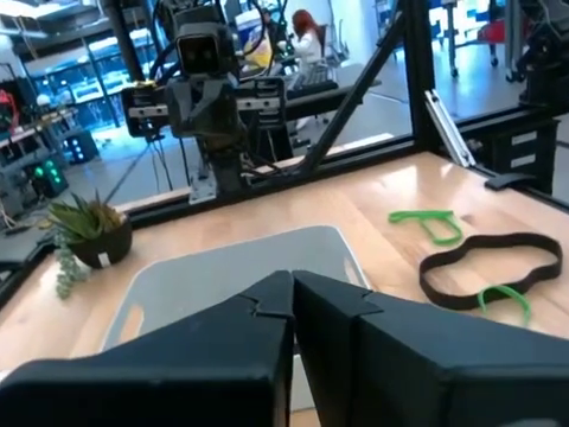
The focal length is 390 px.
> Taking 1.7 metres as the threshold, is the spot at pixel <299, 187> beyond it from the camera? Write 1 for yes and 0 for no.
0
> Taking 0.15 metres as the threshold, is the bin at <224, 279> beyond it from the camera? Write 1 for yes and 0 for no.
1
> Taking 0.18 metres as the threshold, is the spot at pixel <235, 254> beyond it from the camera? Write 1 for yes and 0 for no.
1
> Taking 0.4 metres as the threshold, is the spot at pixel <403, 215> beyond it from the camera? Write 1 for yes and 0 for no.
1
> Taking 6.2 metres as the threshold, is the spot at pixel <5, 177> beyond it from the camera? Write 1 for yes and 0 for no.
0
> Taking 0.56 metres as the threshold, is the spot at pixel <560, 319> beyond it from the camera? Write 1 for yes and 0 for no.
0
